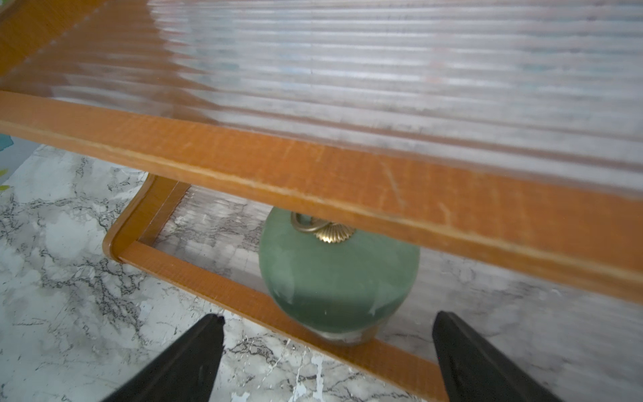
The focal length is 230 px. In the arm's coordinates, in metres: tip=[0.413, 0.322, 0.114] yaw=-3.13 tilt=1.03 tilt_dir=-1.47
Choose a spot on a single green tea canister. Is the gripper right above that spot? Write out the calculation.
Single green tea canister: pixel (337, 275)
Going straight down, the gripper lands at: (335, 329)
Offset right in the picture ≈ 0.003 m
Offset up in the picture ≈ 0.018 m
Picture right, in the arm's axes = (cos(yaw), sin(yaw)) = (cos(-3.13), sin(-3.13)) = (-1.000, -0.012)
Picture up, in the arm's axes = (-sin(yaw), cos(yaw)) = (0.012, -1.000)
Move = offset right × picture right + offset up × picture up = 0.003 × (-1.000, -0.012) + 0.018 × (0.012, -1.000) = (-0.003, -0.018) m
New position = tip + move = (0.413, 0.322) + (-0.003, -0.018) = (0.410, 0.304) m
Length of the move = √((-0.003)² + (-0.018)²) = 0.018 m
Lined up (within 0.02 m)? 0.018 < 0.02, so yes
